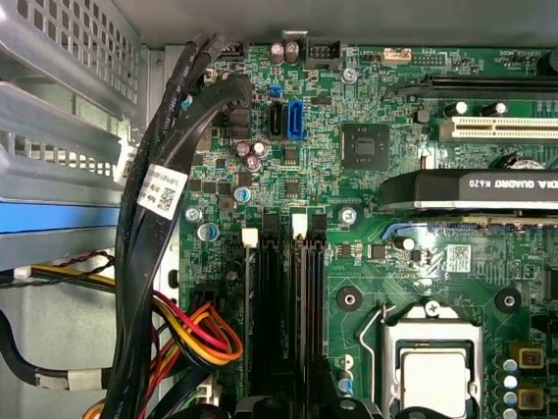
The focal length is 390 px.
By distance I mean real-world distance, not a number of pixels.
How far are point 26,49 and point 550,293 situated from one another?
0.22 metres

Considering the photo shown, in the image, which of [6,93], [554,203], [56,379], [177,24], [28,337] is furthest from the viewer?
[28,337]

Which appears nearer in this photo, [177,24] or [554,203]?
[554,203]

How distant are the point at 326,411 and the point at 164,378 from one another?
0.07 meters

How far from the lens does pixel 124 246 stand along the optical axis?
0.378 feet

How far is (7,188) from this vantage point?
8.9cm

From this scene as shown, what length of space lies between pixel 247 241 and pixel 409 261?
78 mm

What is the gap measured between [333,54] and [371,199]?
0.07 m

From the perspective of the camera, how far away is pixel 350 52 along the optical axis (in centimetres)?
18.3

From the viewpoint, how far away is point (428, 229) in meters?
0.18

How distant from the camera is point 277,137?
17.7cm

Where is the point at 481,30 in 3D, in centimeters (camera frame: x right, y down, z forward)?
(9.0, -7.9, 17.2)

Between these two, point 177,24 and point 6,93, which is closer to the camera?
point 6,93

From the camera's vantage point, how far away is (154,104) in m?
0.19

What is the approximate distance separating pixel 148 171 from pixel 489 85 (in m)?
0.15

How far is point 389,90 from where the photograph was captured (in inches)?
6.76

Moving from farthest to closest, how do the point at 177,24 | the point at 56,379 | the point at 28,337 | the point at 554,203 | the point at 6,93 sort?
the point at 28,337 → the point at 177,24 → the point at 56,379 → the point at 554,203 → the point at 6,93

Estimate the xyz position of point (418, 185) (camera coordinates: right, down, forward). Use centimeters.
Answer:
(4.2, -0.7, 11.7)

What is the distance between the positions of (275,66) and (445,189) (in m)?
0.10

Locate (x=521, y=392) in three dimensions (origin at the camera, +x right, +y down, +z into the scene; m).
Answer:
(0.109, 0.082, 0.176)

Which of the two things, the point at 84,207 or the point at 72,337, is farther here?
the point at 72,337

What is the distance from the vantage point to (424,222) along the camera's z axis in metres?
0.18

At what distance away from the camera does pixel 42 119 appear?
103 mm
